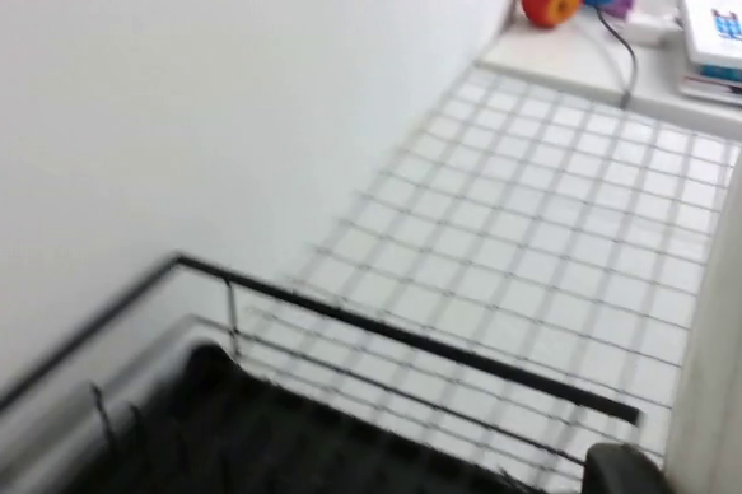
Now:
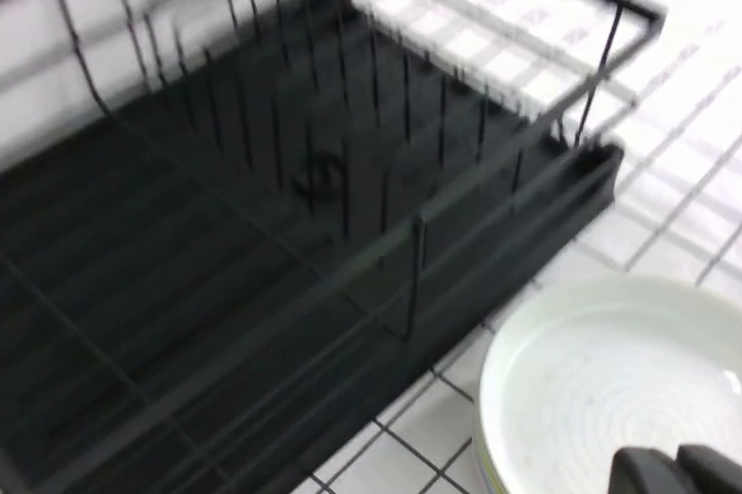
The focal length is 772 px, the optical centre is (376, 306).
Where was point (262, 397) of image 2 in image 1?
out of view
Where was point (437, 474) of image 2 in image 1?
out of view
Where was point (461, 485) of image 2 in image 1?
out of view
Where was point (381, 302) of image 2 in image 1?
out of view
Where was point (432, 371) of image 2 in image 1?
out of view
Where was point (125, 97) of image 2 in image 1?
out of view
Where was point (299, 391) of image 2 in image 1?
out of view
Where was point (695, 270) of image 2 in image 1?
out of view
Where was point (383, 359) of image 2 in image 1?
out of view
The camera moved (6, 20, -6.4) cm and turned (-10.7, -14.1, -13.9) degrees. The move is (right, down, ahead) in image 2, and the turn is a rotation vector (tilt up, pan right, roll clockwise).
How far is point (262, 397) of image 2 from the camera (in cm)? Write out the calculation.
Match in image 1: out of view, so can't triangulate
Depth by eye ≈ 40.6 cm
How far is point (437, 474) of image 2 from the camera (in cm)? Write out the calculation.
Match in image 1: out of view, so can't triangulate
Depth by eye ≈ 40.2 cm
